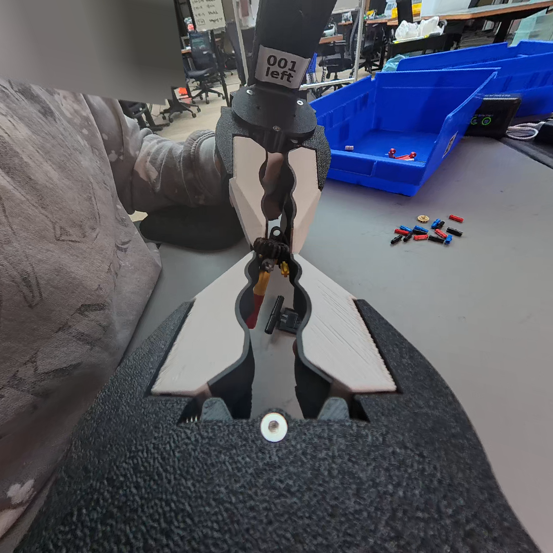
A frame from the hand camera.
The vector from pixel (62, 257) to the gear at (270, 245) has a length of 16.0 cm.
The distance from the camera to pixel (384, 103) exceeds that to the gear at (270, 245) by 37.1 cm.
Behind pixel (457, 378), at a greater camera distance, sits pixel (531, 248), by 7.6 cm.
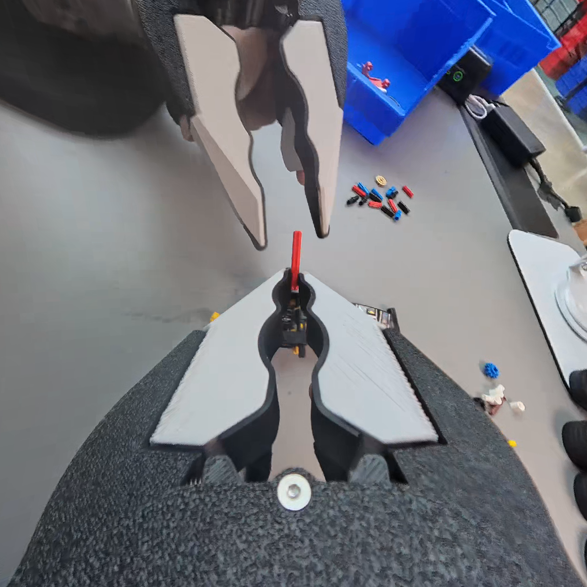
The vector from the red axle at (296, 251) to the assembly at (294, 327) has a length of 4.7 cm.
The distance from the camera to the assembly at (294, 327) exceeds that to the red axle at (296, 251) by 2.4 cm.
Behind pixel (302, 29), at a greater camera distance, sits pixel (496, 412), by 10.4 cm.
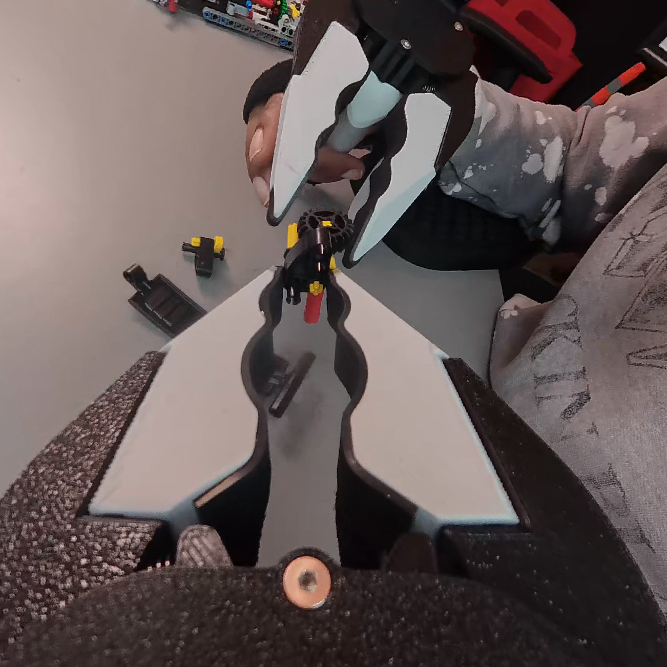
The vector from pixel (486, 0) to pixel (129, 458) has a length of 104.4 cm.
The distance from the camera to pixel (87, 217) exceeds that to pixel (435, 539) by 14.9 cm.
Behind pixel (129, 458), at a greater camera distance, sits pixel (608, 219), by 27.9 cm.
